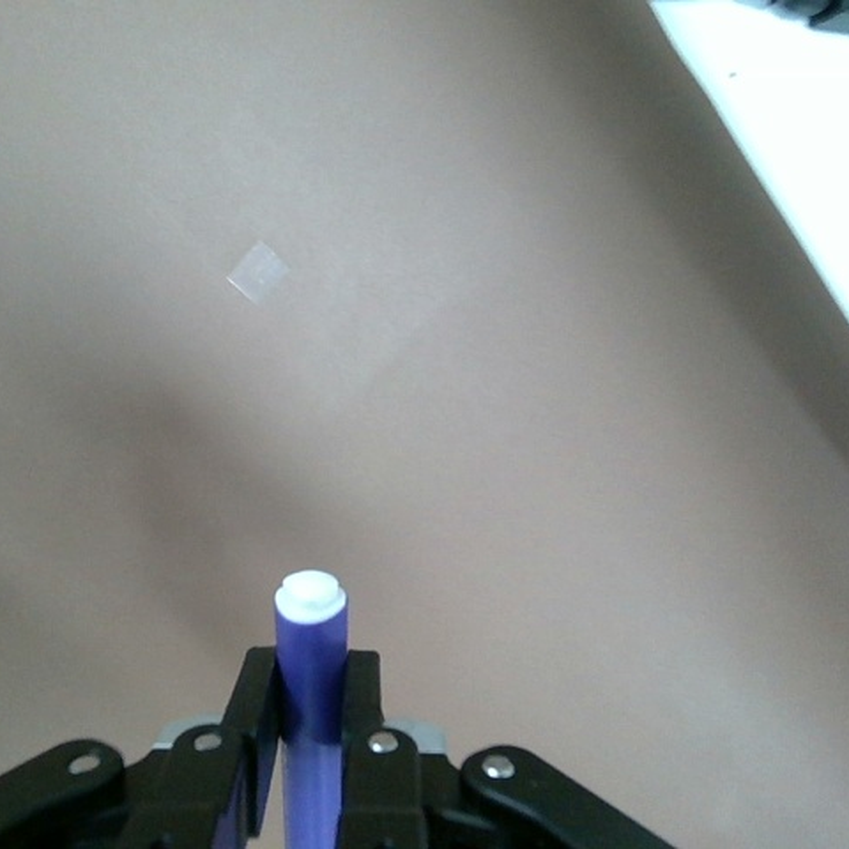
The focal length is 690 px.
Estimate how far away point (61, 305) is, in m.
0.390
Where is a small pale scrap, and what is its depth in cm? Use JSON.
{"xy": [260, 273], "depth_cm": 40.0}
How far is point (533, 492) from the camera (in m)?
0.450
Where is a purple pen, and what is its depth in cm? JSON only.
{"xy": [310, 602], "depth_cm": 13.9}
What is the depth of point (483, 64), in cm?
39.2
